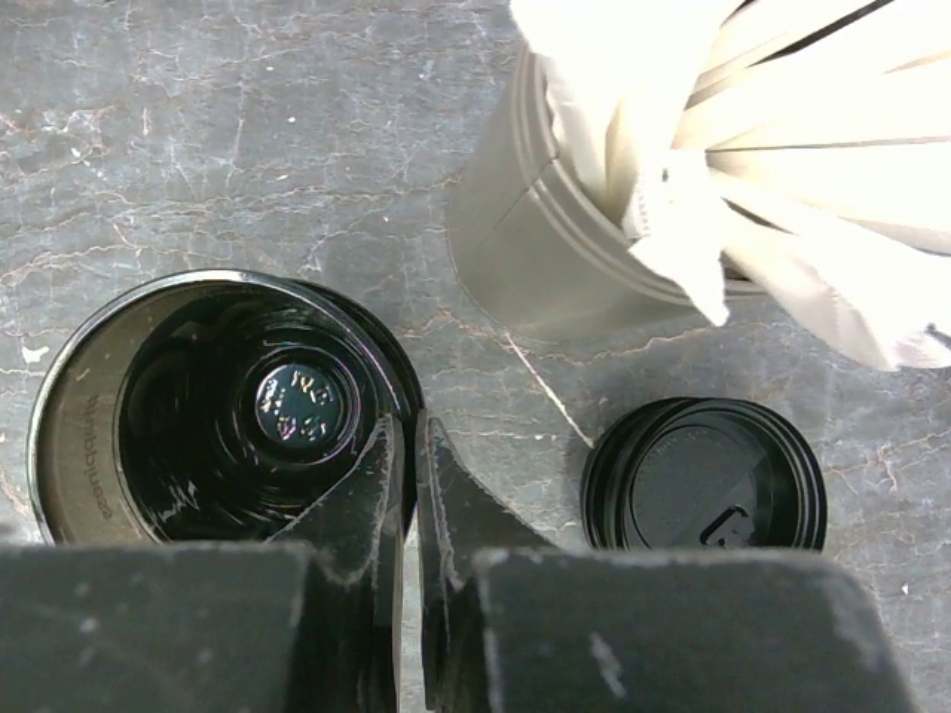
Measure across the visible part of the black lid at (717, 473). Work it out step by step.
True size ≈ 9.6 cm
Edges: (586, 473), (821, 474)
Size in the image = √((821 - 586)² + (474 - 473)²) = 235 px
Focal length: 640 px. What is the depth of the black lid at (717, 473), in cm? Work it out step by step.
Depth = focal length · true size / size in the image = 640 · 9.6 / 235 = 26.1 cm
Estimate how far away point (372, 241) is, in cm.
29.4
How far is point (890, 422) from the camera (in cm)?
31.1
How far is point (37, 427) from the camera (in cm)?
14.0
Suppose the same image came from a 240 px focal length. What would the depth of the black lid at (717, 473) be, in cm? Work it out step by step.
Depth = focal length · true size / size in the image = 240 · 9.6 / 235 = 9.8 cm
